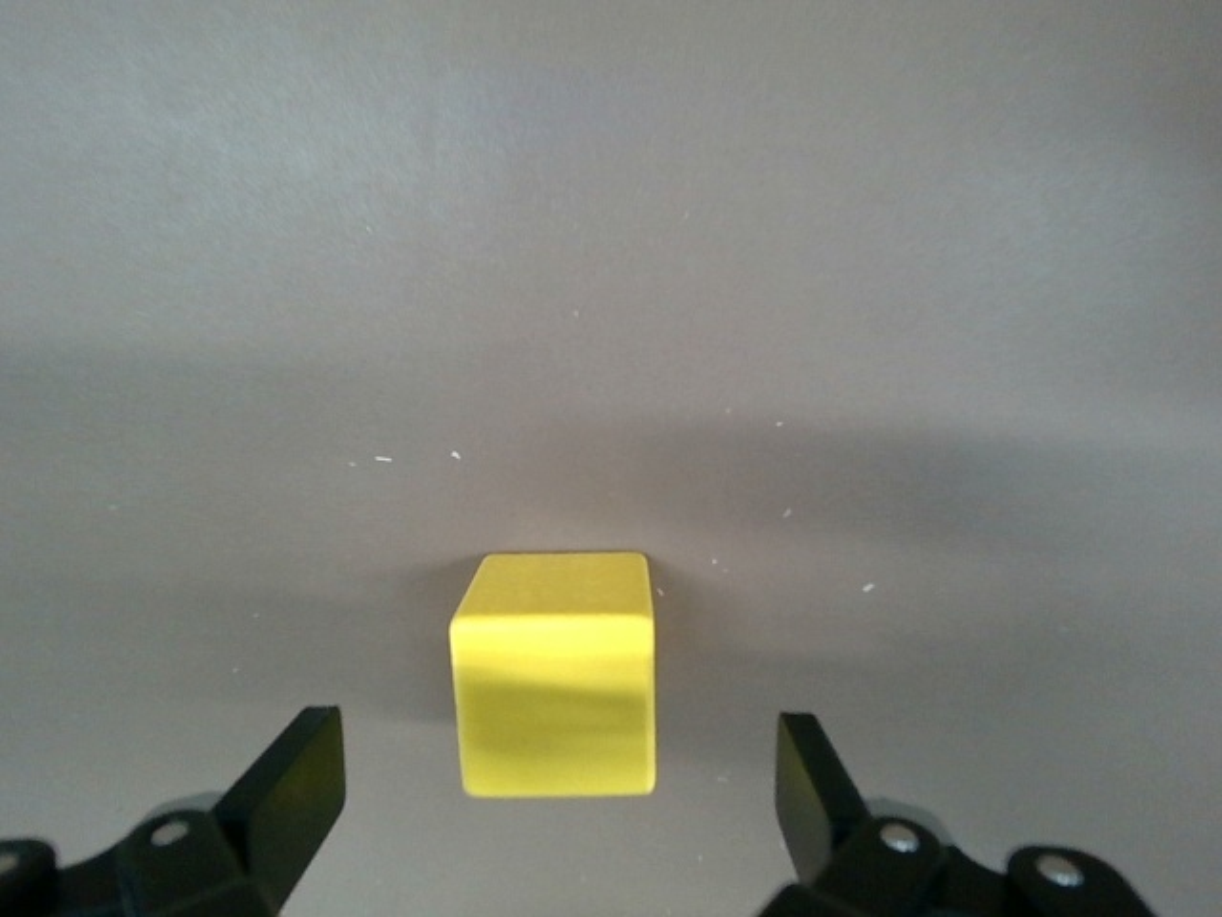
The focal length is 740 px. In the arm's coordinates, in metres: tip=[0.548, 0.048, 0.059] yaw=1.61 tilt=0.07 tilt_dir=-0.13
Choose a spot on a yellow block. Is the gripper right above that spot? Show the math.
Yellow block: pixel (556, 671)
Spot straight below the gripper: (571, 697)
Gap right in the picture ≈ -0.004 m
Gap up in the picture ≈ 0.007 m
Picture right, in the arm's axes = (cos(yaw), sin(yaw)) = (cos(1.61), sin(1.61)) = (-0.039, 0.999)
Picture up, in the arm's axes = (-sin(yaw), cos(yaw)) = (-0.999, -0.039)
Move = gap right × picture right + gap up × picture up = -0.004 × (-0.039, 0.999) + 0.007 × (-0.999, -0.039) = (-0.007, -0.004) m
New position = tip + move = (0.548, 0.048) + (-0.007, -0.004) = (0.541, 0.044) m
Length of the move = √((-0.007)² + (-0.004)²) = 0.008 m
Lined up (within 0.02 m)? 0.008 < 0.02, so yes
